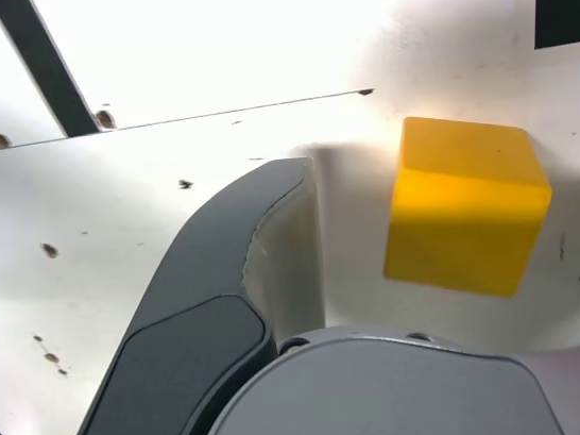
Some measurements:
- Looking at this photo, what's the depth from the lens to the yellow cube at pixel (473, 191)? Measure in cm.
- approx. 10.9 centimeters
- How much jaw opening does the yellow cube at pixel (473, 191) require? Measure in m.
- approx. 0.039 meters
